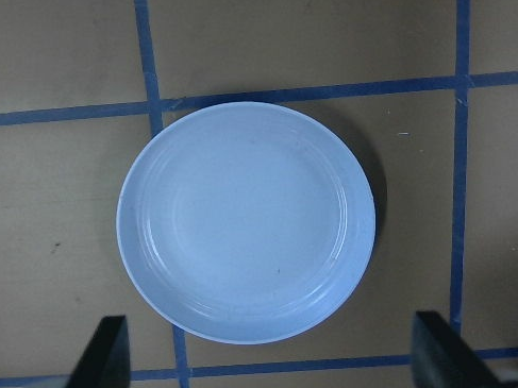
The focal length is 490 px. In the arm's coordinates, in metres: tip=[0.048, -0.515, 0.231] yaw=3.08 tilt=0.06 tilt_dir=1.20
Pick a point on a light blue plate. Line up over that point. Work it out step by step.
Light blue plate: at (246, 223)
Where the gripper would land: (253, 177)
Error right in the image ≈ -0.006 m
Error up in the image ≈ -0.039 m
Image right, in the arm's axes = (cos(yaw), sin(yaw)) = (cos(3.08), sin(3.08)) = (-0.998, 0.062)
Image up, in the arm's axes = (-sin(yaw), cos(yaw)) = (-0.062, -0.998)
Move = error right · image right + error up · image up = -0.006 · (-0.998, 0.062) + (-0.039) · (-0.062, -0.998) = (0.008, 0.039) m
New position = tip + move = (0.048, -0.515) + (0.008, 0.039) = (0.056, -0.476) m
Length of the move = √(0.008² + 0.039²) = 0.040 m
Already lined up (within 0.02 m)? 0.040 ≥ 0.02, so no
